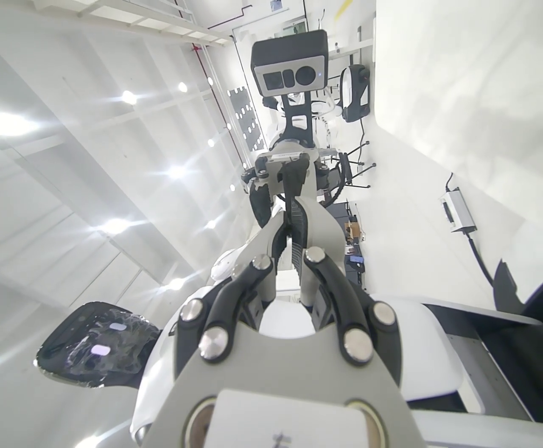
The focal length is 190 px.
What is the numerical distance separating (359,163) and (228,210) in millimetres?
4225

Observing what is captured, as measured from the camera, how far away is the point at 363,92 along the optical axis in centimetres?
256.8

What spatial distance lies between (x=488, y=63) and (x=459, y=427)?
20.89 inches

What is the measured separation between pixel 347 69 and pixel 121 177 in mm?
4451

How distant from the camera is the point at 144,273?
4106 millimetres

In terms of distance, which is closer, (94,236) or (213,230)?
(94,236)

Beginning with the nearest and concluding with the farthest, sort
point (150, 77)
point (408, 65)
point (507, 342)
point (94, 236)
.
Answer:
point (408, 65), point (507, 342), point (94, 236), point (150, 77)

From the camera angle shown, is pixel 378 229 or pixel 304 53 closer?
pixel 304 53

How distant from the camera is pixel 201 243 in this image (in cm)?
512.5

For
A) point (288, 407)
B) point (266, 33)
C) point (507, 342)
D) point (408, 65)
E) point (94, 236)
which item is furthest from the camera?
point (266, 33)

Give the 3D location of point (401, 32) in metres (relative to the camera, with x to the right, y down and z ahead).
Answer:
(0.222, -0.349, 0.372)

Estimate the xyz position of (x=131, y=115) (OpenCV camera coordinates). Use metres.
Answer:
(-3.290, -1.975, 3.977)

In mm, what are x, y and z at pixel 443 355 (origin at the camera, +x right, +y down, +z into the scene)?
(265, 247, 321)

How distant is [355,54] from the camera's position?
2.819 metres

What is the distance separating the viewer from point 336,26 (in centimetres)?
343.4

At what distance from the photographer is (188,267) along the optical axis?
479.6 cm

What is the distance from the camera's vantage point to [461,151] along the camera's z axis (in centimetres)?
26.3

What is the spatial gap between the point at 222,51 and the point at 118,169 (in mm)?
5072

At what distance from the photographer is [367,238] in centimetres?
377.5

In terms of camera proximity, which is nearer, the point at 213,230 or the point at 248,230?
the point at 213,230

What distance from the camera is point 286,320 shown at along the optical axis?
42.2 cm

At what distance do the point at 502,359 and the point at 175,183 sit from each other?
550.4 cm

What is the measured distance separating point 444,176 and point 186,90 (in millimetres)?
6236
